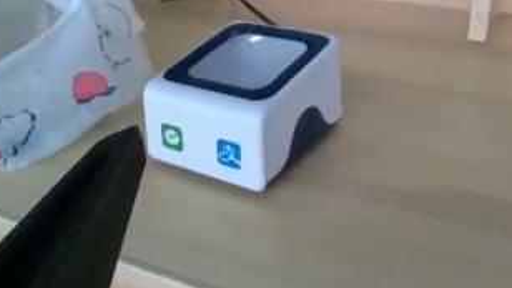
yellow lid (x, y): not in view
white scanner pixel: (241, 104)
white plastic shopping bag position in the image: (7, 82)
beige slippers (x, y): not in the image
